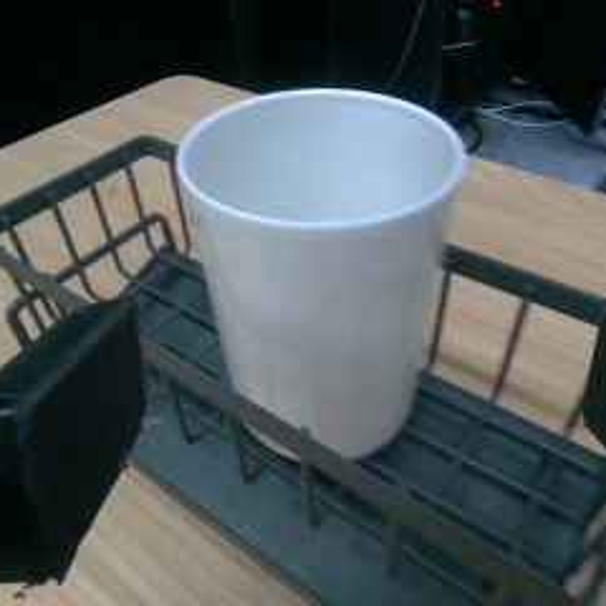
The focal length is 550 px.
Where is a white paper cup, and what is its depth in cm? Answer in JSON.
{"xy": [319, 170], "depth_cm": 17.8}
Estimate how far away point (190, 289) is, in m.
0.271
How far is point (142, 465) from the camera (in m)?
0.228
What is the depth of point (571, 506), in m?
0.186
